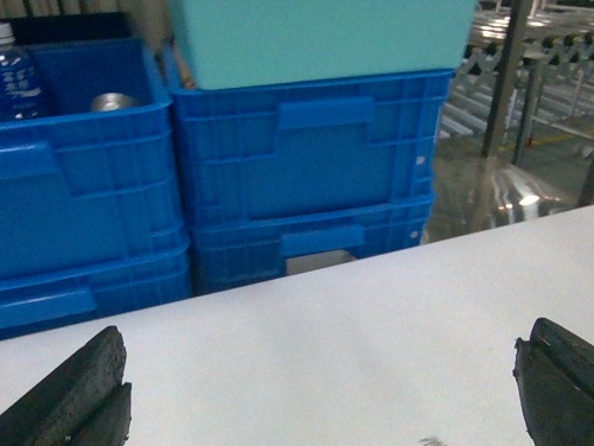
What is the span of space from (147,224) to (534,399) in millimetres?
433

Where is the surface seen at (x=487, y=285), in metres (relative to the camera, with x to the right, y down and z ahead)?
(0.213, 0.070, 0.540)

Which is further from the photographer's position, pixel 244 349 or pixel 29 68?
pixel 29 68

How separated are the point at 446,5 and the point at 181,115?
29.3cm

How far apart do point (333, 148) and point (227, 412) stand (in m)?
0.30

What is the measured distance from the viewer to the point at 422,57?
1.720ft

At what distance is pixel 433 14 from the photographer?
50.3 cm

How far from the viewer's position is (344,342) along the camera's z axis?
463 millimetres

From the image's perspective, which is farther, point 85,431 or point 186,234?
point 186,234

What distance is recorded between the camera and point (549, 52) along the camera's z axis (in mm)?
1719

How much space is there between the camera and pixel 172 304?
51.4cm

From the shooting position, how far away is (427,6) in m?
0.50

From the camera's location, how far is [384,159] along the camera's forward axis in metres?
0.58

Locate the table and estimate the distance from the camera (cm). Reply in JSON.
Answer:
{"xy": [310, 345], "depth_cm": 45.8}

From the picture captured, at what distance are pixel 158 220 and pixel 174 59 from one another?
26.1cm

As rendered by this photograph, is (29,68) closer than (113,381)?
No

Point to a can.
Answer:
(114,101)

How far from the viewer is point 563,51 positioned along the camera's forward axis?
175.9 centimetres

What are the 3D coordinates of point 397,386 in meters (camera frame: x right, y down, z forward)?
(0.086, 0.141, 0.411)

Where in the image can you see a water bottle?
(14,72)
